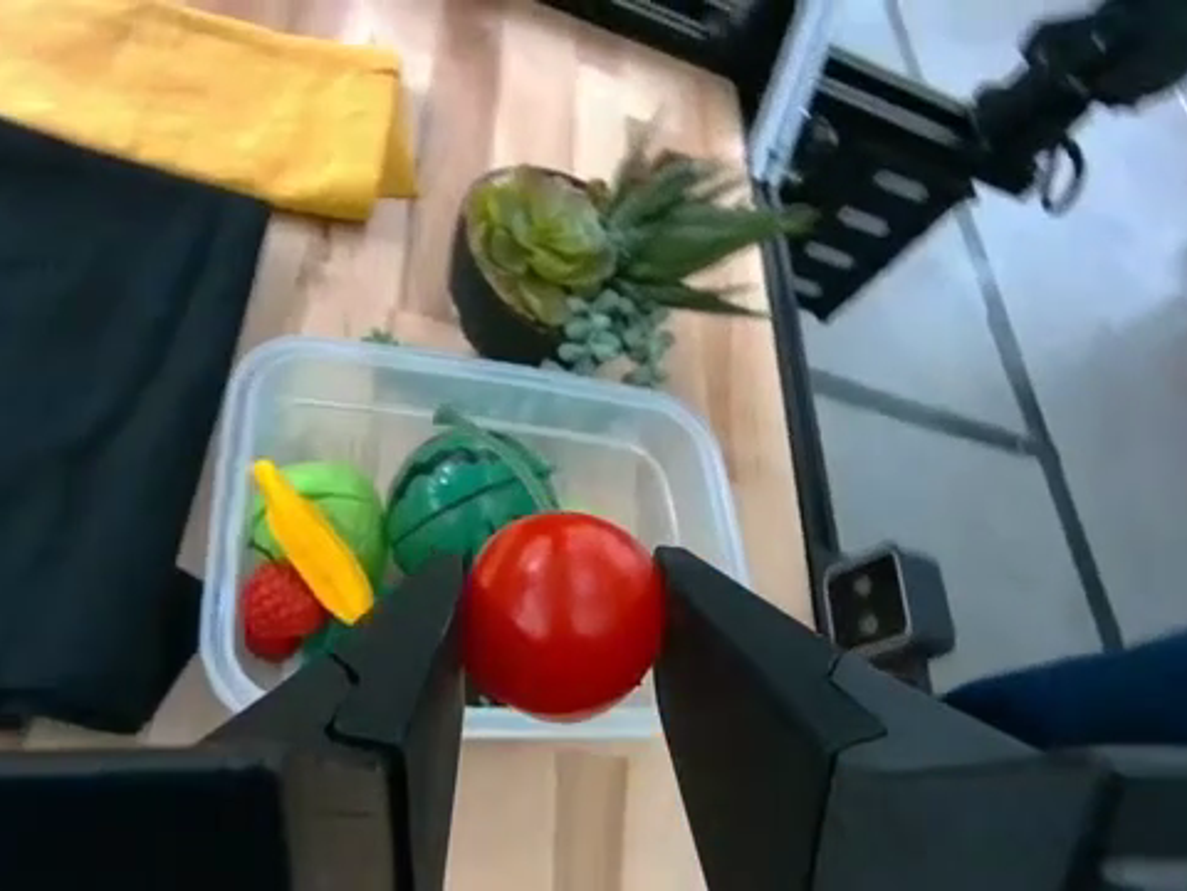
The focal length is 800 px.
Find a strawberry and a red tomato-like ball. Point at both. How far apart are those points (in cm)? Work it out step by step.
Strawberry: at (280, 610), depth ≈ 25.5 cm
Red tomato-like ball: at (567, 610), depth ≈ 8.9 cm
Gap across the image ≈ 8.4 cm
Depth gap = 25.5 − 8.9 = 16.6 cm
Distance = √(gap across the image² + depth gap²) = √(8.4² + 16.6²) = 18.6 cm
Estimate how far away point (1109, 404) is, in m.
2.245
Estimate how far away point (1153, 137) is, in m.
3.397
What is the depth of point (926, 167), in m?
0.651
